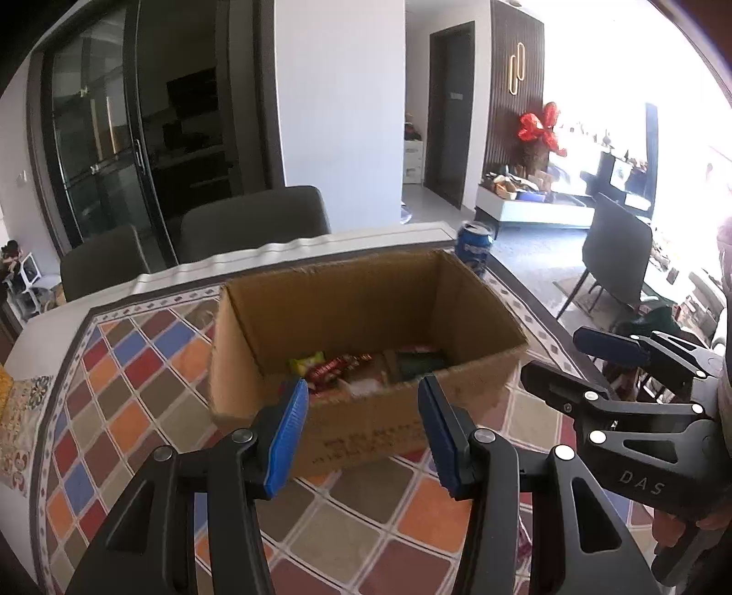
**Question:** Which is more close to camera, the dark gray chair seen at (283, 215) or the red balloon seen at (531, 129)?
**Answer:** the dark gray chair

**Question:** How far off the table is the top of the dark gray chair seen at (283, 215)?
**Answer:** 9.5 cm

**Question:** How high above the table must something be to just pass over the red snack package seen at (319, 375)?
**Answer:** 4.1 cm

